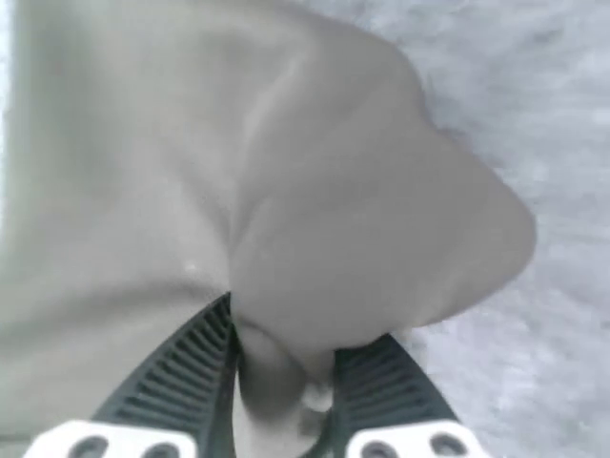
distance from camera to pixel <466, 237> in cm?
12.4
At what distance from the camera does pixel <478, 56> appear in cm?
12.0
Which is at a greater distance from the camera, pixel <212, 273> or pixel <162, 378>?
pixel <212, 273>
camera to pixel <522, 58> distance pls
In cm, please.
11.9
